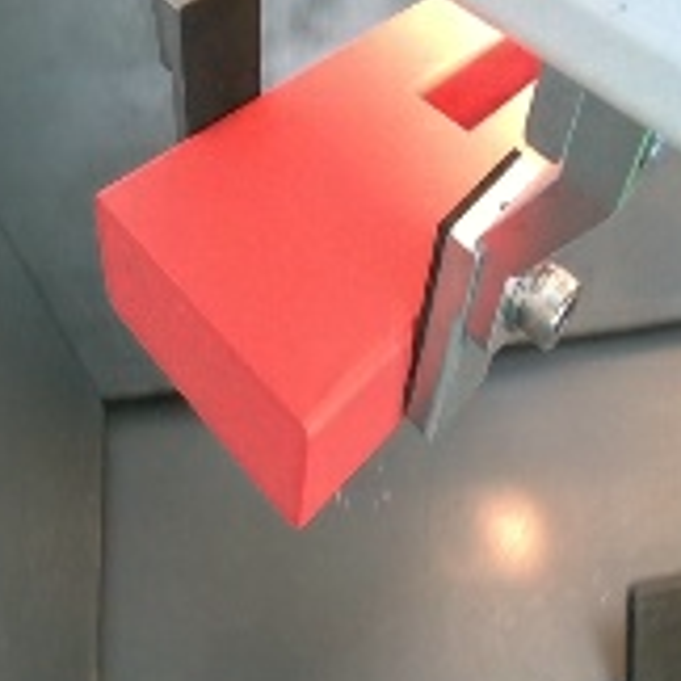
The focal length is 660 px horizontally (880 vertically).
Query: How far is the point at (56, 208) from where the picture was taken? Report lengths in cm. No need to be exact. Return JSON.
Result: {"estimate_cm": 30}
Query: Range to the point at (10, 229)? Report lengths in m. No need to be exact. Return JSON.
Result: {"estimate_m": 0.30}
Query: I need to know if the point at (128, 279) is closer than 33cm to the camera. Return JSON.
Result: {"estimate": true}
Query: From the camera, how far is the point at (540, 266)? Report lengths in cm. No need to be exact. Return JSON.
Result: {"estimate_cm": 11}
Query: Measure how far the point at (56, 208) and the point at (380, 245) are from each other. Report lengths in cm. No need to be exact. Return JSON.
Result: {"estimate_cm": 22}
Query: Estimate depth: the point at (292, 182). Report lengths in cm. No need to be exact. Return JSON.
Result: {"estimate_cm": 15}
